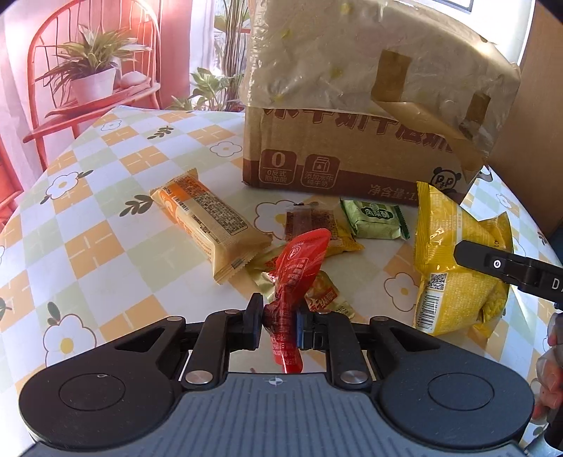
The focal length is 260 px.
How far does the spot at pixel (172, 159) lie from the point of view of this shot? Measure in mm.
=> 308 millimeters
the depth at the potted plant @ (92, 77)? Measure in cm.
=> 48.1 centimeters
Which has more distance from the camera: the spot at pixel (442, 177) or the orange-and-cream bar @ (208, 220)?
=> the spot at pixel (442, 177)
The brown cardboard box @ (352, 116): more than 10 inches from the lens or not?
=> no
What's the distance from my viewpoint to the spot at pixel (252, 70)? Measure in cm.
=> 18.6 centimeters
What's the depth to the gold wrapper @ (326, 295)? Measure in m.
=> 0.199 meters
